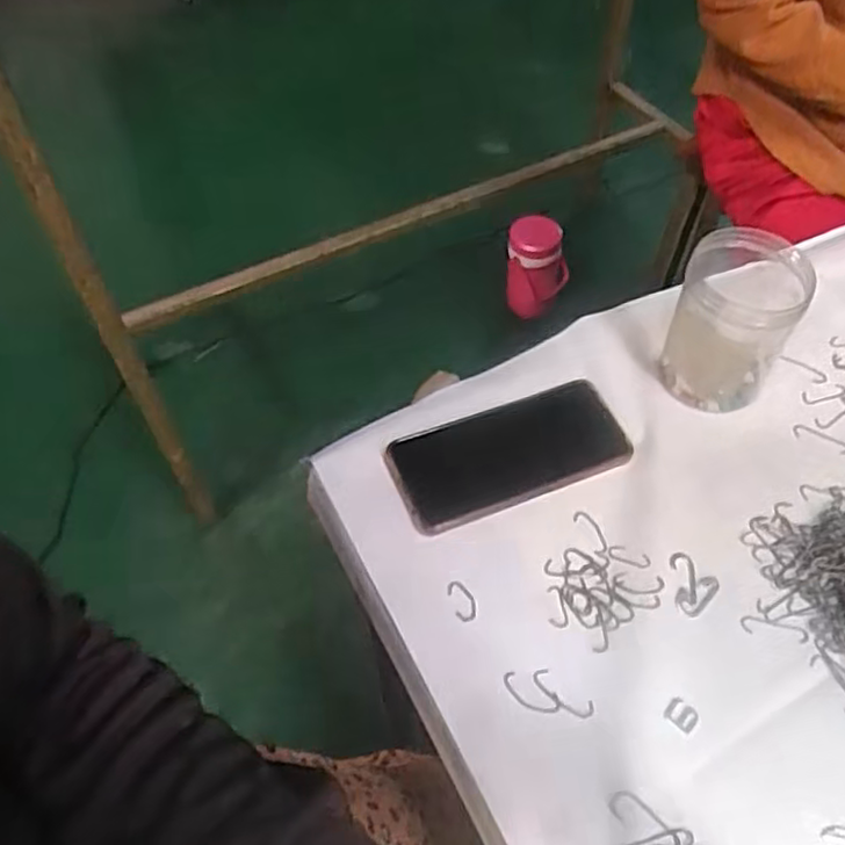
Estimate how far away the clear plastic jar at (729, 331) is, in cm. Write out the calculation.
Opposite edges: (771, 234), (696, 409)
Actual size: about 14.8 cm
Apparent size = sqrt((771 - 696)^2 + (409 - 234)^2) = 190 px
Focal length: about 770 px
Distance = focal length * actual size / apparent size = 770 * 14.8 / 190 = 60.0 cm
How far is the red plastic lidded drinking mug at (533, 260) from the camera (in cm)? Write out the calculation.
Opposite edges: (539, 214), (536, 317)
Actual size: about 22.1 cm
Apparent size = sqrt((539 - 536)^2 + (317 - 214)^2) = 103 px
Distance = focal length * actual size / apparent size = 770 * 22.1 / 103 = 165.2 cm
